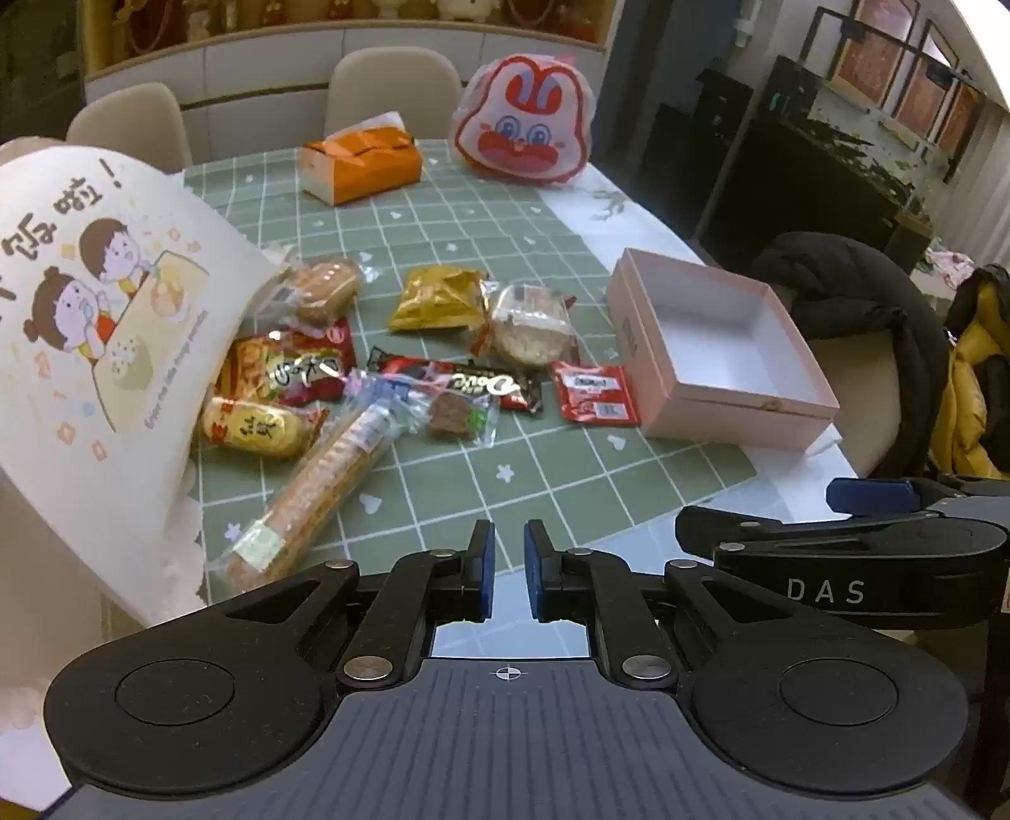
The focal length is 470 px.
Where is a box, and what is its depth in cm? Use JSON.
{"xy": [717, 360], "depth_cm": 48.2}
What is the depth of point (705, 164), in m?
2.070
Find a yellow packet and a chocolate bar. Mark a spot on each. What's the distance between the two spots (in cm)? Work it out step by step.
Yellow packet: at (440, 297), depth ≈ 41.6 cm
Chocolate bar: at (521, 394), depth ≈ 38.7 cm
Gap in the image plane ≈ 11.5 cm
Depth gap = 41.6 − 38.7 = 2.9 cm
Straight-line distance = √(gap in the image plane² + depth gap²) = √(11.5² + 2.9²) = 11.9 cm
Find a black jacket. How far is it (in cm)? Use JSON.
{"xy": [850, 291], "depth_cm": 63.9}
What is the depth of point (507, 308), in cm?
39.9
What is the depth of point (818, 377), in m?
0.404
